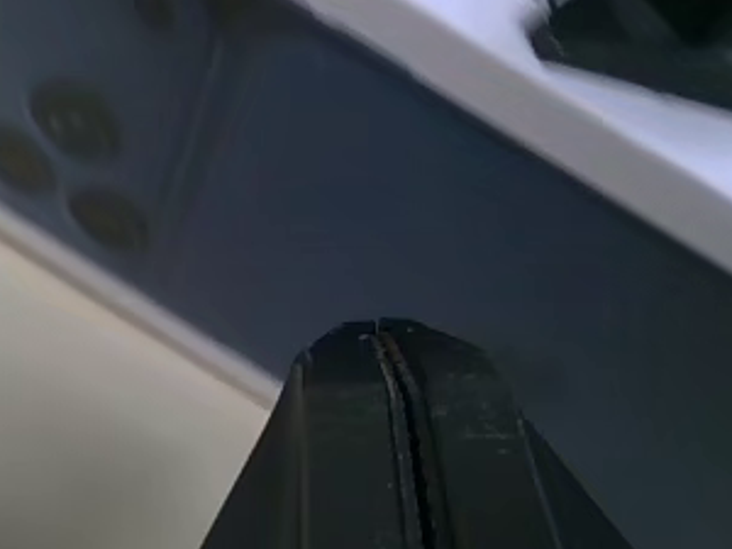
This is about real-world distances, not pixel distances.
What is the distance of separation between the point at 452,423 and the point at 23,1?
9.3cm

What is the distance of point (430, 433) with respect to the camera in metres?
0.072

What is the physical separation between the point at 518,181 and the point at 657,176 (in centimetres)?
1.5

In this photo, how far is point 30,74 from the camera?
0.461 ft

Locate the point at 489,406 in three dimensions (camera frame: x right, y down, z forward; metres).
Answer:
(0.009, 0.010, 0.076)

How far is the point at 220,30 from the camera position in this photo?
0.114 m

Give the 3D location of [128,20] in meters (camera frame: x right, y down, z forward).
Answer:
(-0.031, -0.033, 0.122)

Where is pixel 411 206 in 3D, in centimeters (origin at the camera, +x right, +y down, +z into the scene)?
(0.5, -0.8, 11.8)

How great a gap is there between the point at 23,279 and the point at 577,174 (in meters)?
0.102

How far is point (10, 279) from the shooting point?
0.545ft

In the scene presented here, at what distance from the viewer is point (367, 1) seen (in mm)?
110

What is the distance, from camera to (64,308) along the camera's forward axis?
0.167 meters

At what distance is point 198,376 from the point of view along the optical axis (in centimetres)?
17.0

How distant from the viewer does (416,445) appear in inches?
2.82

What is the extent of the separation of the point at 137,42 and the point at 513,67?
0.049 m

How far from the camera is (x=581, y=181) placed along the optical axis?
11.3 centimetres

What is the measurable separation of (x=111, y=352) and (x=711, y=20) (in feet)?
0.352
